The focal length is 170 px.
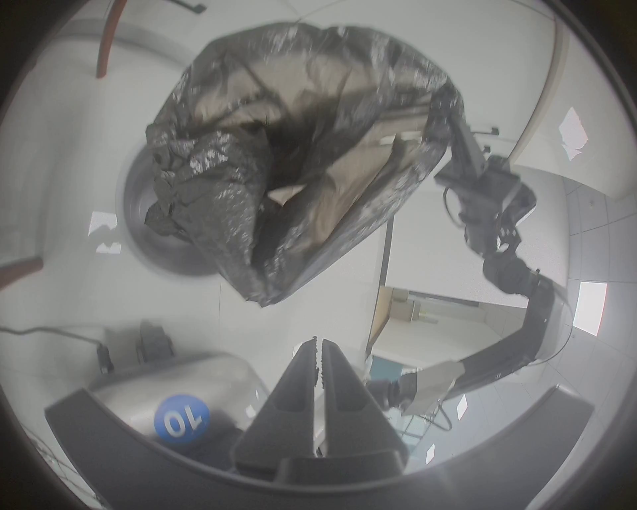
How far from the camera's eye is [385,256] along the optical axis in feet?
7.972

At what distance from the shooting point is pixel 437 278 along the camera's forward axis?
6.607ft

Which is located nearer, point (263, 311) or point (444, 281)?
point (263, 311)

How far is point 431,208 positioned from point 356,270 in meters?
1.598

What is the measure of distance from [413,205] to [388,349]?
230.1 centimetres

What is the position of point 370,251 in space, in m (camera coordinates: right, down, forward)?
(0.571, -0.051, 1.819)

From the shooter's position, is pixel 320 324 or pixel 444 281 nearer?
pixel 320 324

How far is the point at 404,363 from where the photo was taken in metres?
2.206

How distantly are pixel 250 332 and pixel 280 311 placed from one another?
162 mm

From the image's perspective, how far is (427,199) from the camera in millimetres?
2120

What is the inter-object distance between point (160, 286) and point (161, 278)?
1.9 cm

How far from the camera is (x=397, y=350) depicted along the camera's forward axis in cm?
247.6

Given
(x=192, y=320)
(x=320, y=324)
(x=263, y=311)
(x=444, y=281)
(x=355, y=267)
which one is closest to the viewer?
(x=192, y=320)

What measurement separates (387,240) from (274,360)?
7.328ft

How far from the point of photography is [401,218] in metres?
2.324

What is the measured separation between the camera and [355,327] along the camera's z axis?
1.748 meters

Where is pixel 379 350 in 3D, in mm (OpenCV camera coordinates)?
(1011, 1550, 2512)

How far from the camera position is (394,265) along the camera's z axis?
234.6 cm

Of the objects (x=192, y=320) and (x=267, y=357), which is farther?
(x=267, y=357)

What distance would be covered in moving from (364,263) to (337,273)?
623 mm

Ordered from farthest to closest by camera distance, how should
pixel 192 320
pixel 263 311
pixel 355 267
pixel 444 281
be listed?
pixel 444 281 > pixel 355 267 > pixel 263 311 > pixel 192 320

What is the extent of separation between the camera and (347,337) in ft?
5.070

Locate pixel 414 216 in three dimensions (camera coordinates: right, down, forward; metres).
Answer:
(1.373, -0.562, 2.221)
